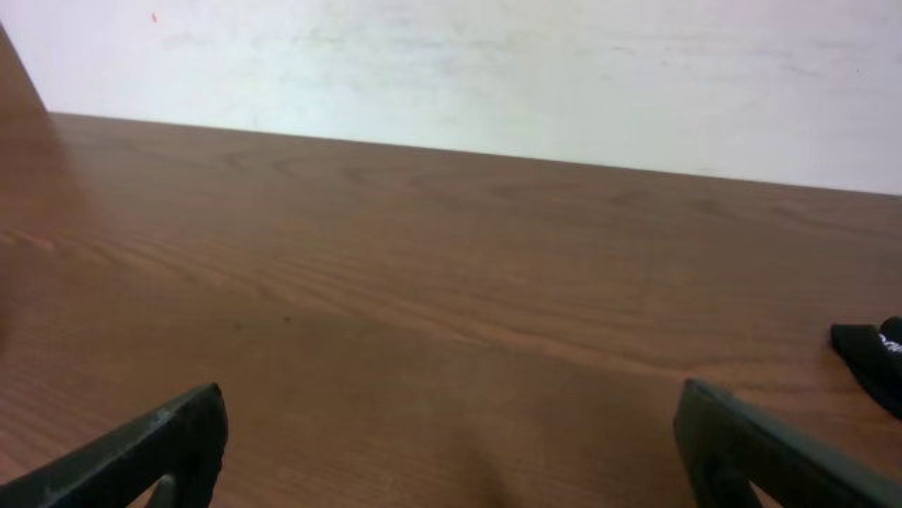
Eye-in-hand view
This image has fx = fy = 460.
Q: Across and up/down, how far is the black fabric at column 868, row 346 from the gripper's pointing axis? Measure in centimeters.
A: Right 29.4 cm, down 12.1 cm.
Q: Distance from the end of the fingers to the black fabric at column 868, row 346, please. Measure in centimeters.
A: 37.1 cm.
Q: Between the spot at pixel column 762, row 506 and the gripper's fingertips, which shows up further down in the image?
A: The spot at pixel column 762, row 506.
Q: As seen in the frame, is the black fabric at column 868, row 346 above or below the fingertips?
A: Above.
